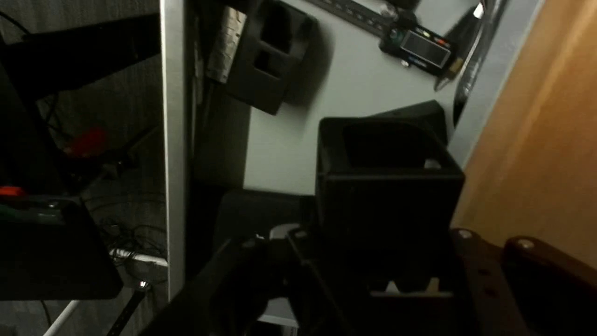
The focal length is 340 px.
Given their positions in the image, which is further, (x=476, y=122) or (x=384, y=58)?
(x=384, y=58)

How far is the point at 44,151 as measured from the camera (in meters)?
0.36

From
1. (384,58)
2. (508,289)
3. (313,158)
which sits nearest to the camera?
(508,289)

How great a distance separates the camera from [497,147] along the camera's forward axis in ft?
0.66

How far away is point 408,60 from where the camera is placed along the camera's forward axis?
0.984 feet

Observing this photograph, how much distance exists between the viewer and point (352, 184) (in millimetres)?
115

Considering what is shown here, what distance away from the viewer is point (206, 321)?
8.4 centimetres

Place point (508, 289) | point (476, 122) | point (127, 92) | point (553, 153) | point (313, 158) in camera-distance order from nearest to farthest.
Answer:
point (508, 289) < point (553, 153) < point (476, 122) < point (313, 158) < point (127, 92)

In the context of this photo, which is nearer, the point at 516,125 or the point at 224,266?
the point at 224,266

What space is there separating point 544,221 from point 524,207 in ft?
0.06

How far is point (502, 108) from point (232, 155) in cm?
25.7

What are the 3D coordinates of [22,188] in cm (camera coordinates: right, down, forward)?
(-30.5, 2.1, 37.6)

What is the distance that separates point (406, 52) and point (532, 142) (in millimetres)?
146

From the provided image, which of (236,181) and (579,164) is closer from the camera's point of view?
(579,164)

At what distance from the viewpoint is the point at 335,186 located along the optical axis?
0.377 ft

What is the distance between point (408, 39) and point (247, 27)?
136mm

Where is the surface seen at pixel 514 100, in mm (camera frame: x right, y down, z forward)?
(121, -39, 193)

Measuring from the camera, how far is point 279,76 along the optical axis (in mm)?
282

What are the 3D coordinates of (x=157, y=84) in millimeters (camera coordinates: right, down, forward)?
(-491, -294, 1180)

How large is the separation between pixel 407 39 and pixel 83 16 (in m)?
1.16

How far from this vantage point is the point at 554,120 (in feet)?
0.58

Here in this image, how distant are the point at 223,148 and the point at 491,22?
0.885 feet

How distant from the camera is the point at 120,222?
1.50 meters
